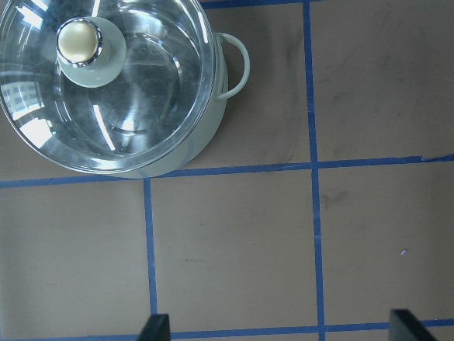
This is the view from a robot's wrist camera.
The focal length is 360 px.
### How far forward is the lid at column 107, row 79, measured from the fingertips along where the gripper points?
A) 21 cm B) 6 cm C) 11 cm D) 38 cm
A

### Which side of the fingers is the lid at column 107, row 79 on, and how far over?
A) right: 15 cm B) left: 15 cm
B

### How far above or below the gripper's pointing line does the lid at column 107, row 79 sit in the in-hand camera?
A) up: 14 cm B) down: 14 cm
A

